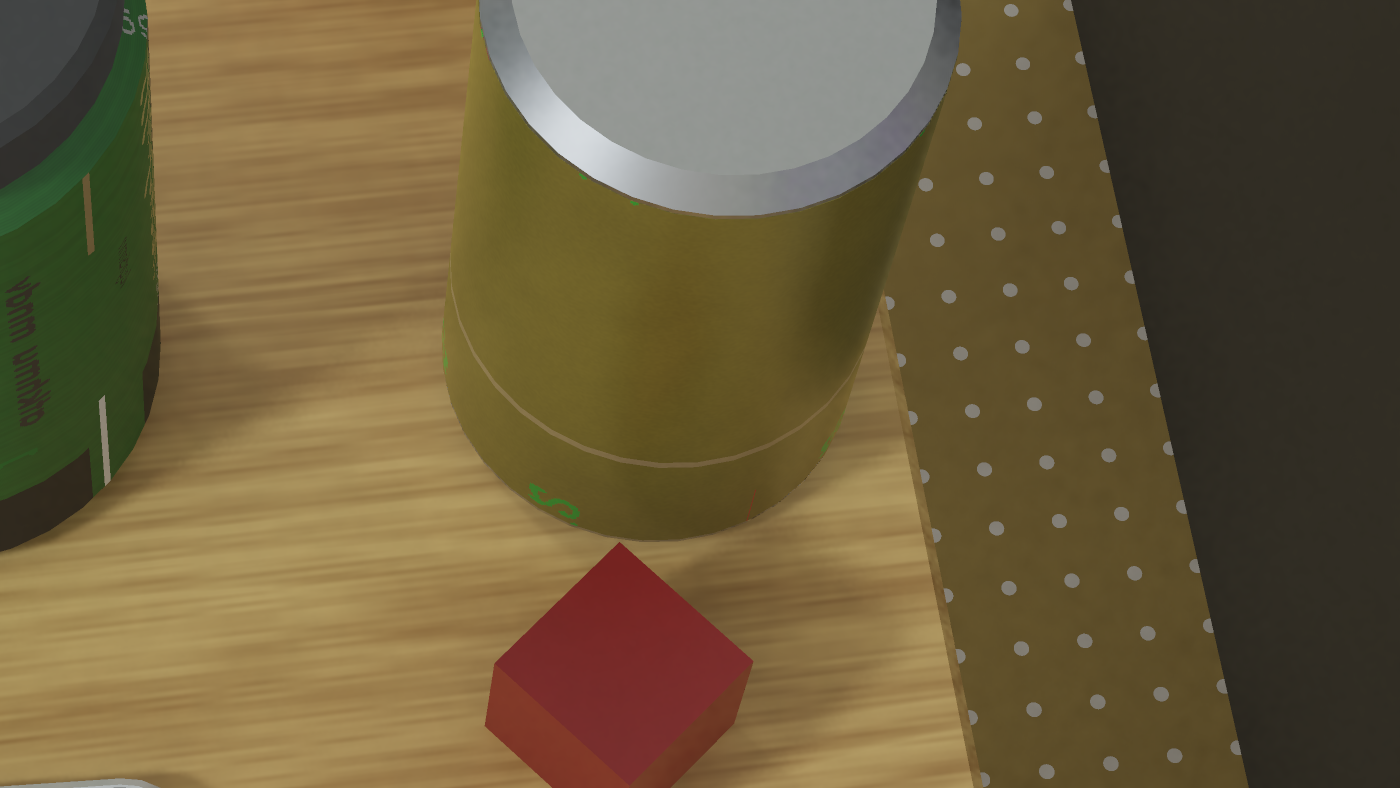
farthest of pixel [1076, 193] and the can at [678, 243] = pixel [1076, 193]
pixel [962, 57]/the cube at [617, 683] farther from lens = pixel [962, 57]
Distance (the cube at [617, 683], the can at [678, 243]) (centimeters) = 8.8
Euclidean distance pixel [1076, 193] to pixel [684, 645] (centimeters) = 109.4
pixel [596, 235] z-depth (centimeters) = 57.2
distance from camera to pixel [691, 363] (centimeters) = 60.0
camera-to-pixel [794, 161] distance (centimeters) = 55.8
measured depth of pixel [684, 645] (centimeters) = 63.0
